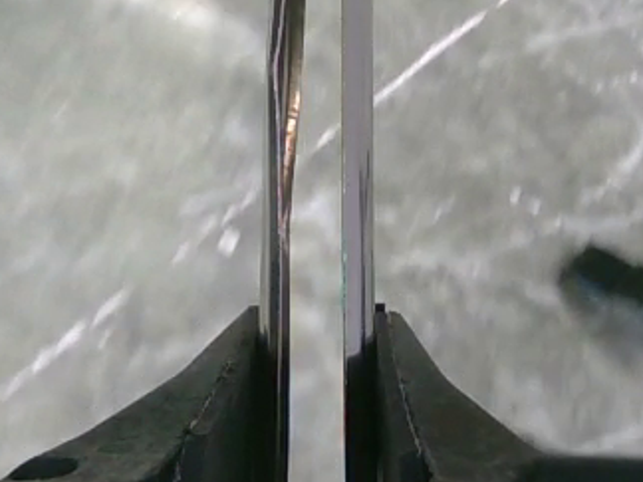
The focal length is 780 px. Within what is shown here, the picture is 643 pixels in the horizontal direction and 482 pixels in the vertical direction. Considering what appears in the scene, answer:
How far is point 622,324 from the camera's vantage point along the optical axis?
349 mm

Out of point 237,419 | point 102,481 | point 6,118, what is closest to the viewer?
point 102,481

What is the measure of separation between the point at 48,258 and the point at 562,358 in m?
0.221

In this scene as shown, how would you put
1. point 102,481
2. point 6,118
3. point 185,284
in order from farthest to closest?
point 185,284 > point 6,118 > point 102,481

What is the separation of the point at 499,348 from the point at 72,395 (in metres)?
0.178

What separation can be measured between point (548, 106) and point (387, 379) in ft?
0.813

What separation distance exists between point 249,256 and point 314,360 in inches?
2.03

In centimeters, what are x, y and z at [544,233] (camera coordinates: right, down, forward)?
(9.7, -0.3, 33.5)

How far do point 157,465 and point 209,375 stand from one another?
0.106 ft

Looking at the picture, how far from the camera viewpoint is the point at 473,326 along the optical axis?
336mm

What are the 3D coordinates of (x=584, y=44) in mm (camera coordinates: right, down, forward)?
(112, -83, 325)

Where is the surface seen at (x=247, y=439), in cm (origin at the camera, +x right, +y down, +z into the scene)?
(-1.1, 3.0, 11.8)

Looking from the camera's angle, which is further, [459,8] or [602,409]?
[602,409]

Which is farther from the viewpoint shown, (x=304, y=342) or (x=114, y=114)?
(x=304, y=342)

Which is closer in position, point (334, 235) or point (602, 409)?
point (334, 235)

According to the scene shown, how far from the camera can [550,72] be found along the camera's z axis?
32.4 centimetres

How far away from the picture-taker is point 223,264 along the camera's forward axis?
312mm

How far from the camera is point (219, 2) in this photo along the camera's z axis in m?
0.296

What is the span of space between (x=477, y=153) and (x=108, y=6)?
0.512 ft

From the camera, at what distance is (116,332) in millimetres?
308

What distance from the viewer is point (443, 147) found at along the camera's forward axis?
321mm

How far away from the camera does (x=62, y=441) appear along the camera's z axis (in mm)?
311

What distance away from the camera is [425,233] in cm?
32.5
